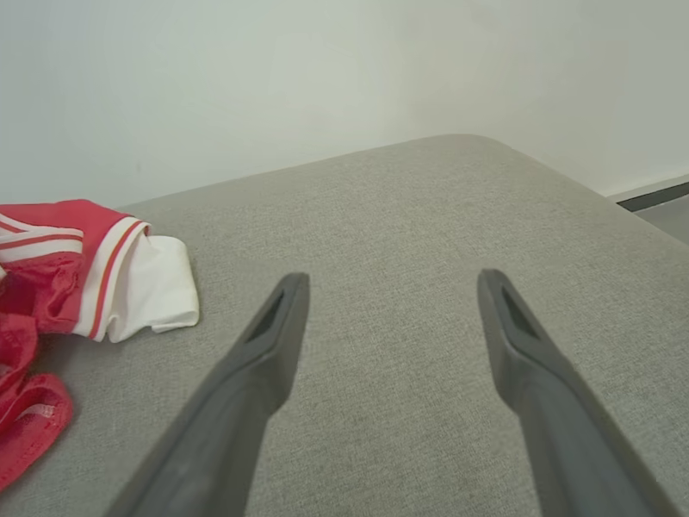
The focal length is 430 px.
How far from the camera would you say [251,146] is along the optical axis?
2.365ft

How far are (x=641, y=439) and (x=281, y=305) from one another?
0.21 m

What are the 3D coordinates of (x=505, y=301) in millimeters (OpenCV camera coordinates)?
(38, 10, 95)

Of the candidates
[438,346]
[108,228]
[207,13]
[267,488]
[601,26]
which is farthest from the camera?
[601,26]

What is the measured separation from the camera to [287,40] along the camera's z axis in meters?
0.66

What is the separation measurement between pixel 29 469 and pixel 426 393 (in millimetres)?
216

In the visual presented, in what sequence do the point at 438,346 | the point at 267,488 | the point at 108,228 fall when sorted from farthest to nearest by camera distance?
the point at 108,228 > the point at 438,346 > the point at 267,488

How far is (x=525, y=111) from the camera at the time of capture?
771mm

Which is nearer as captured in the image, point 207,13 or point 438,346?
point 438,346

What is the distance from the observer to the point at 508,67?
28.64 inches

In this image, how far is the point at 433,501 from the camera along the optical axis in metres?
0.19

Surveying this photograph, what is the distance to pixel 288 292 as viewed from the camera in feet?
0.34

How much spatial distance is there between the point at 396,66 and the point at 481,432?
63.5 cm

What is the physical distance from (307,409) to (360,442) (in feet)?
0.12

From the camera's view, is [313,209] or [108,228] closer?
[108,228]

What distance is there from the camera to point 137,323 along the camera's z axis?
296mm

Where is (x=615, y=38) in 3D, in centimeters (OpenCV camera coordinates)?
(50.4, -41.5, 73.0)

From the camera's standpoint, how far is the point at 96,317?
28.0 centimetres

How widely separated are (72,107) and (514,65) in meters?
0.70

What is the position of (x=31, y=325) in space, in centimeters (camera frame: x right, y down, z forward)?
(-18.1, 3.9, 27.0)

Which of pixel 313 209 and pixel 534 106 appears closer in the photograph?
pixel 313 209

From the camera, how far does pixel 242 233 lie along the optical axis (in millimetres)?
398

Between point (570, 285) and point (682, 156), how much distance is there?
0.91 m
